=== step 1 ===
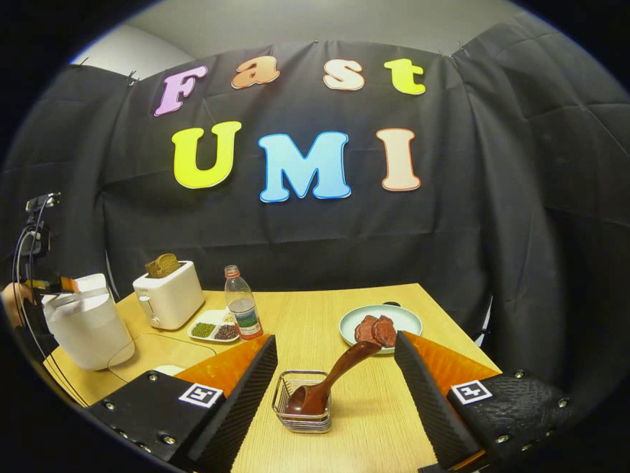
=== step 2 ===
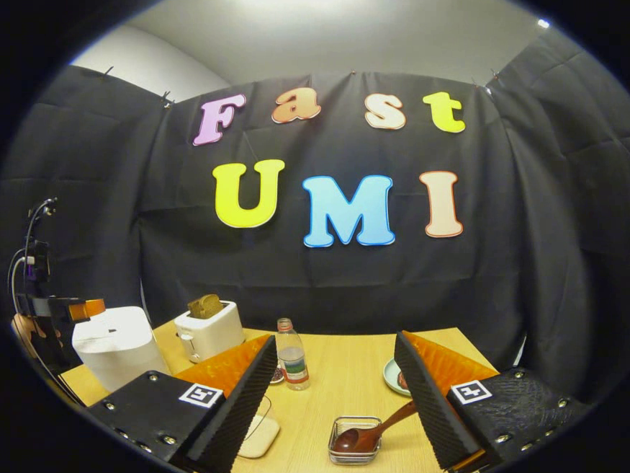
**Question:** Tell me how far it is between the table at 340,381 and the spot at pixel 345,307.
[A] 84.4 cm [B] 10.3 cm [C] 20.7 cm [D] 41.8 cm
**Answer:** D

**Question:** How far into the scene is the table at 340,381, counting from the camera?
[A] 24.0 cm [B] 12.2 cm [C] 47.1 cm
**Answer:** C

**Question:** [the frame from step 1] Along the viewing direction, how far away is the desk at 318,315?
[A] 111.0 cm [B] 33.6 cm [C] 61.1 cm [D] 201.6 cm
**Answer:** C

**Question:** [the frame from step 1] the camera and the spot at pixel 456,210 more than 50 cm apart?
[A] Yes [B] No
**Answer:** A

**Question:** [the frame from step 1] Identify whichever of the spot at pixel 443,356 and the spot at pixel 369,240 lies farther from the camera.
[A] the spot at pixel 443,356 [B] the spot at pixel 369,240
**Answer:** B

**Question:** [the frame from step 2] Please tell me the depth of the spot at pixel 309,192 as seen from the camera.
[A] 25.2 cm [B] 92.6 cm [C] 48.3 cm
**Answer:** B

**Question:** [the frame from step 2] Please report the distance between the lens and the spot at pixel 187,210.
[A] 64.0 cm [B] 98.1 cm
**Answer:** B

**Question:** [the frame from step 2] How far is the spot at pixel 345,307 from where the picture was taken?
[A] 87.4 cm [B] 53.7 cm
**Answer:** A

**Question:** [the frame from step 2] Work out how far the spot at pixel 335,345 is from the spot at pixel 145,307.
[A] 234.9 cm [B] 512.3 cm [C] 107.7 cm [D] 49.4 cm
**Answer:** C

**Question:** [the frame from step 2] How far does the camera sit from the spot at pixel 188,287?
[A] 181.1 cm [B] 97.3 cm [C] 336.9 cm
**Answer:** B

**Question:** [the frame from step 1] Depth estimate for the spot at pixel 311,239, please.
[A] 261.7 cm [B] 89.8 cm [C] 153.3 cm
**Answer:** B

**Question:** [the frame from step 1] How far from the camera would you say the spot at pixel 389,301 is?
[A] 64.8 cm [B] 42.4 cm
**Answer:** A

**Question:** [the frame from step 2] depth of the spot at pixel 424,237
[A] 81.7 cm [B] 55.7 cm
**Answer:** A

